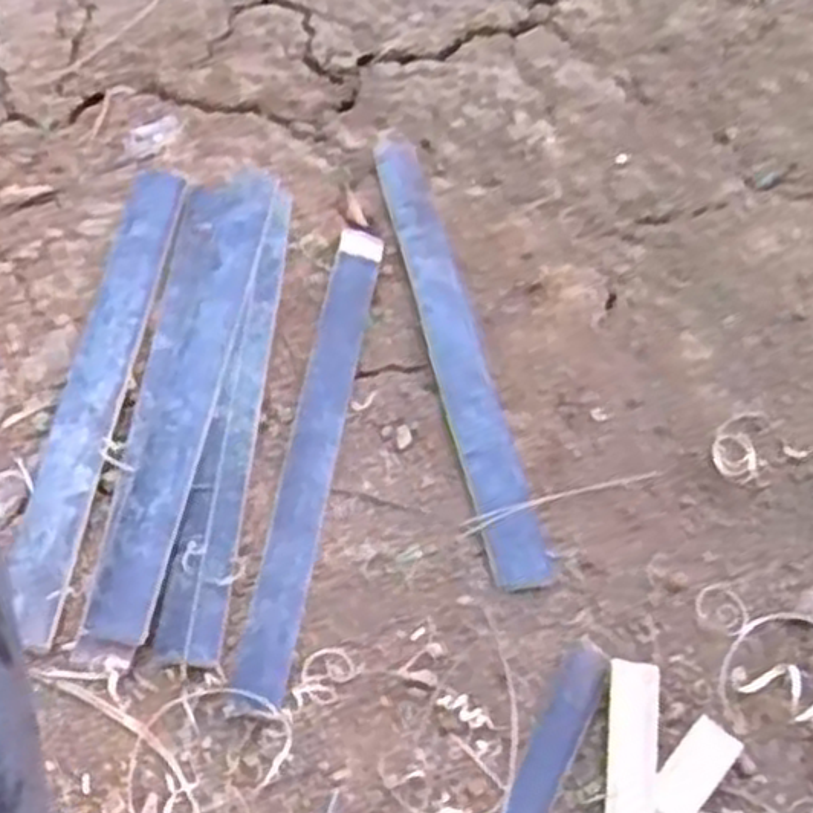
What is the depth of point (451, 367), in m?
0.69
